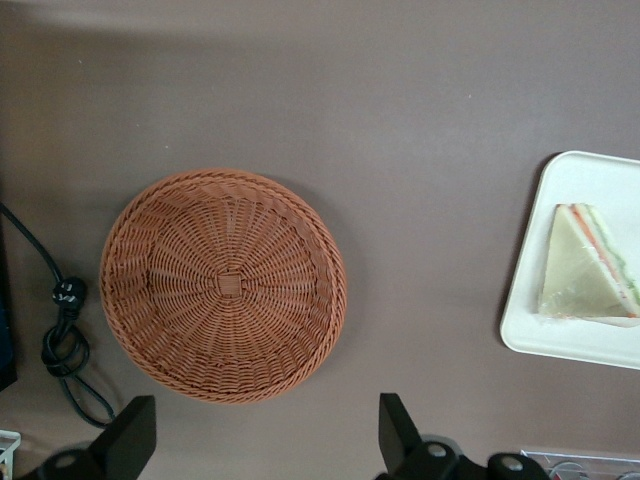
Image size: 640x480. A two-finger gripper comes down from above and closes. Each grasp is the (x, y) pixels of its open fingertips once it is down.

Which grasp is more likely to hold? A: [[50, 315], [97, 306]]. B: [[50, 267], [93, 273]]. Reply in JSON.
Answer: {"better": "A", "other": "slips"}

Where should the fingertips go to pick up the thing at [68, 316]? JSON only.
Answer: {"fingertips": [[42, 319], [94, 325]]}

